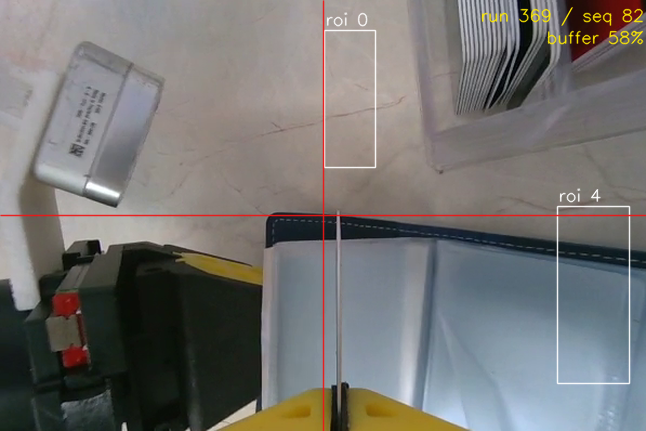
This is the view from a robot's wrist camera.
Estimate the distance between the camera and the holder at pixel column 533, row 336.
14 centimetres

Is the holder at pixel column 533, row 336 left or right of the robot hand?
right

